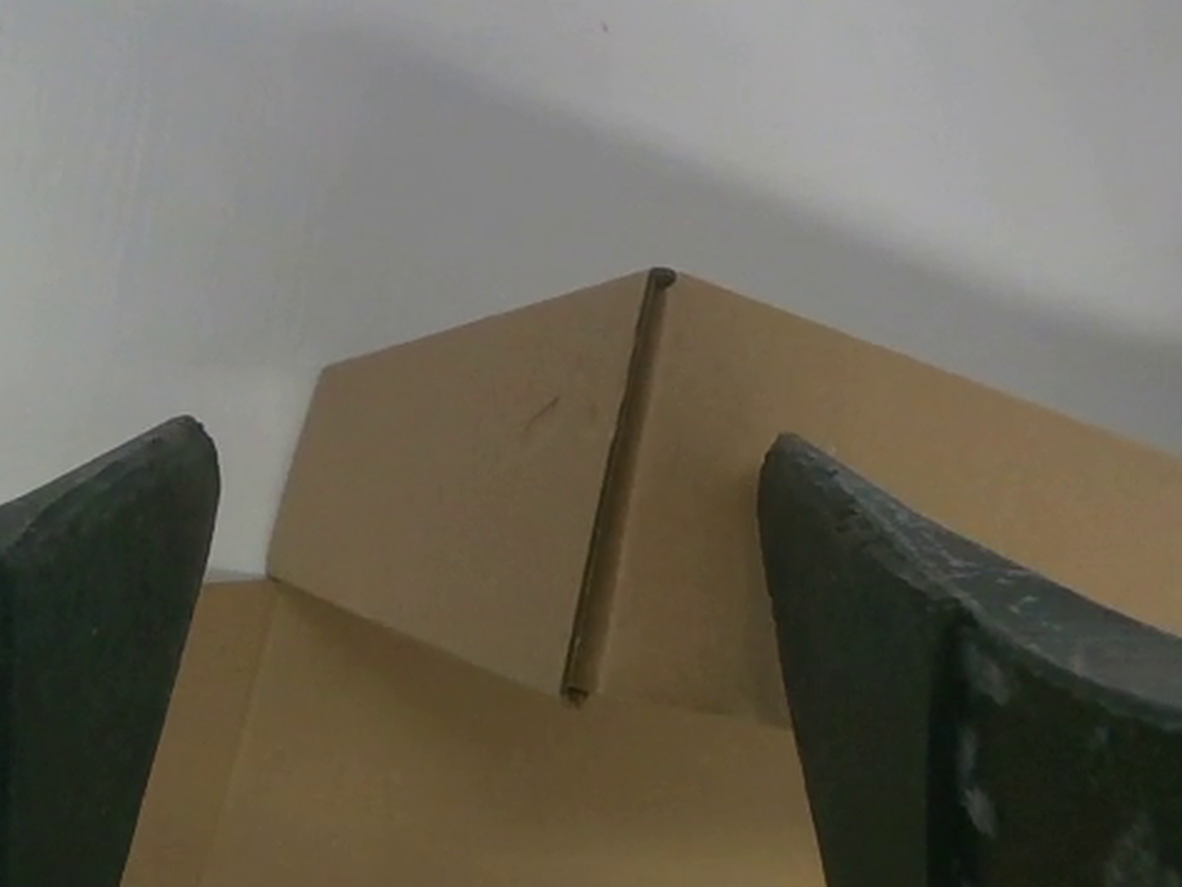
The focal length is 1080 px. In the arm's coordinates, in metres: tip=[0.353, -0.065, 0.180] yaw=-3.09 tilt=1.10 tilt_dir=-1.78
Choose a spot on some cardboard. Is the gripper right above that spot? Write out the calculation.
Cardboard: pixel (528, 448)
Where the gripper would land: (234, 453)
Offset right in the image ~ 0.016 m
Offset up in the image ~ -0.001 m
Image right, in the arm's axes = (cos(yaw), sin(yaw)) = (cos(-3.09), sin(-3.09)) = (-0.999, -0.052)
Image up, in the arm's axes = (-sin(yaw), cos(yaw)) = (0.052, -0.999)
Move = offset right * image right + offset up * image up = 0.016 * (-0.999, -0.052) + (-0.001) * (0.052, -0.999) = (-0.016, 0.000) m
Goal = tip + move = (0.353, -0.065) + (-0.016, 0.000) = (0.337, -0.065) m
Distance to move = sqrt((-0.016)**2 + 0.000**2) = 0.016 m
Lined up (within 0.02 m)? 0.016 < 0.02, so yes
